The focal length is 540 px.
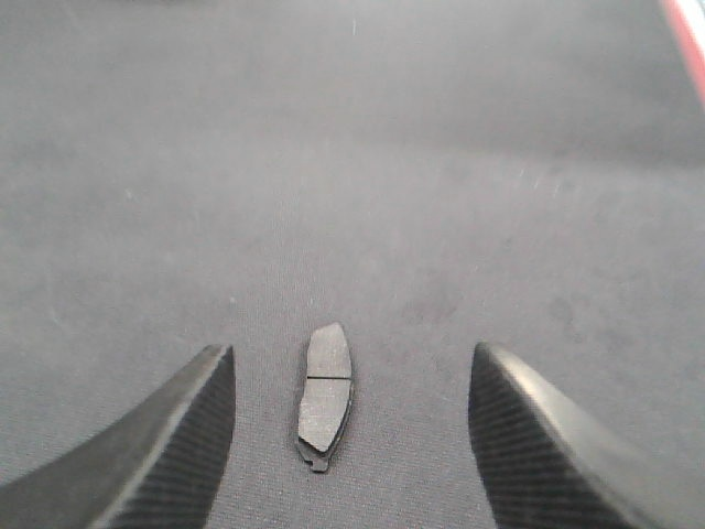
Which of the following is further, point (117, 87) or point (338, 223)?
point (117, 87)

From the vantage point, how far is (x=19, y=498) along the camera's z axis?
63mm

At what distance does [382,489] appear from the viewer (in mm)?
352

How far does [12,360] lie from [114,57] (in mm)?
467

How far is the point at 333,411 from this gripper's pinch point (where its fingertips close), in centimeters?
27.0

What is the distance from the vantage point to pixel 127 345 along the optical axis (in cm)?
42.6

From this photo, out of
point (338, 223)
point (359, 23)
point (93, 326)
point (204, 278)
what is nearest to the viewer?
point (93, 326)

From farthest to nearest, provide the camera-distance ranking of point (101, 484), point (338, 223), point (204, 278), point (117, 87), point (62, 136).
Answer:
point (117, 87) → point (62, 136) → point (338, 223) → point (204, 278) → point (101, 484)

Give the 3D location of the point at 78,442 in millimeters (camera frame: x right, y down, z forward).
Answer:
(-186, 132, 373)

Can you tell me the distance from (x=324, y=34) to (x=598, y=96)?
37.7cm

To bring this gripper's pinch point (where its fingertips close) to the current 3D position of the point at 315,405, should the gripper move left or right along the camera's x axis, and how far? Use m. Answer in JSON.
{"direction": "left", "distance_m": 0.026}

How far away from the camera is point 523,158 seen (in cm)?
58.9

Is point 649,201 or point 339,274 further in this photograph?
point 649,201

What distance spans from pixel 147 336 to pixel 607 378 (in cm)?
35.2

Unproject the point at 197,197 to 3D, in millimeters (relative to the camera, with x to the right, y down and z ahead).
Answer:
(-154, -50, 542)

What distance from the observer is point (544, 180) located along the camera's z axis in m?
0.563

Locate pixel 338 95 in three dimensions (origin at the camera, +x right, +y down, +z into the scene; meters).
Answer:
(-0.018, -0.188, 0.674)

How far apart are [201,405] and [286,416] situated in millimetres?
307

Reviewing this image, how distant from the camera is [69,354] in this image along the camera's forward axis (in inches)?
16.53

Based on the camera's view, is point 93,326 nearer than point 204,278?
Yes

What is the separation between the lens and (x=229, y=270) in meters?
0.477

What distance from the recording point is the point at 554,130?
62.5cm

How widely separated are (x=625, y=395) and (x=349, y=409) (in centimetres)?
19.9

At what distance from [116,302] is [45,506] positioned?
0.425m

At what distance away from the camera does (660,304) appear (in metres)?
0.454

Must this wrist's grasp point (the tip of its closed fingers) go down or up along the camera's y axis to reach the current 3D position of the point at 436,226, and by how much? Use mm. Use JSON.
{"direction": "up", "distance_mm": 50}

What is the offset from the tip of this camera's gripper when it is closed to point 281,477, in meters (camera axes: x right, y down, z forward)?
(-0.047, 0.120, 0.237)
